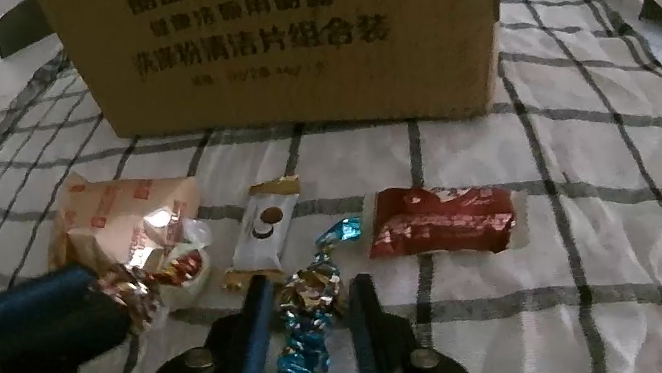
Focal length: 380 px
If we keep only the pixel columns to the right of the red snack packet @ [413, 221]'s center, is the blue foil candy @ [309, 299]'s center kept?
no
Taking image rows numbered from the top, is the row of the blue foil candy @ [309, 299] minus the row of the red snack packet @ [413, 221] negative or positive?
positive
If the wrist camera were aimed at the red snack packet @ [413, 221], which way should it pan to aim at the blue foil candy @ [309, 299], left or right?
left
